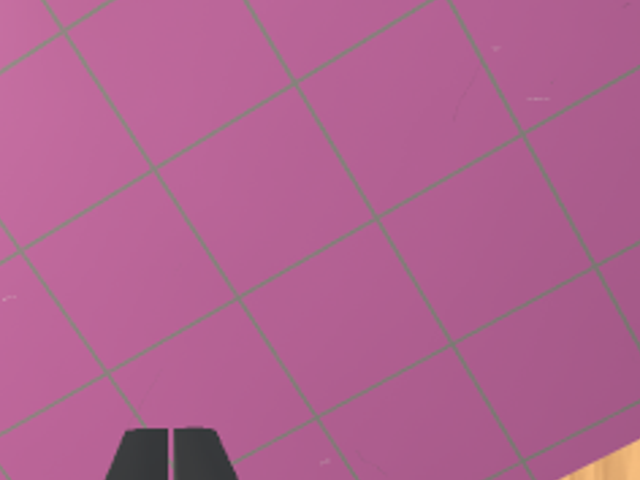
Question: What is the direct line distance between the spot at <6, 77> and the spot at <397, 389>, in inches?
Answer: I get 6.1in.

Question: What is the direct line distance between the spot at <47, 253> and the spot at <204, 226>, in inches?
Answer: I get 1.9in.

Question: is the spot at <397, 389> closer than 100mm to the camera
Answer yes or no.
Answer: No

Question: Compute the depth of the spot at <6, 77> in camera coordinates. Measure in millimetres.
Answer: That's 257mm.

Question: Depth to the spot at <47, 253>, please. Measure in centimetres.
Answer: It's 27.6cm away.

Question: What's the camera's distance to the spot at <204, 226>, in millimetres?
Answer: Roughly 281mm from the viewpoint.

